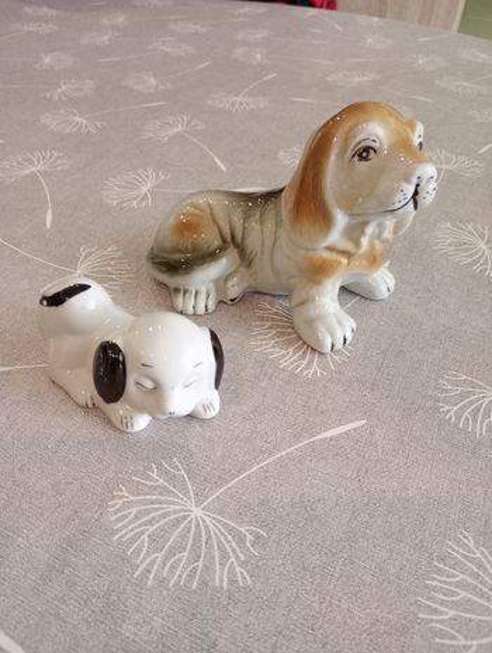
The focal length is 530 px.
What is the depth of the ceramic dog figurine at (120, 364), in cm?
25.5
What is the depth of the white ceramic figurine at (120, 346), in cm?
25.5
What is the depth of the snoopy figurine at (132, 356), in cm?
25.5
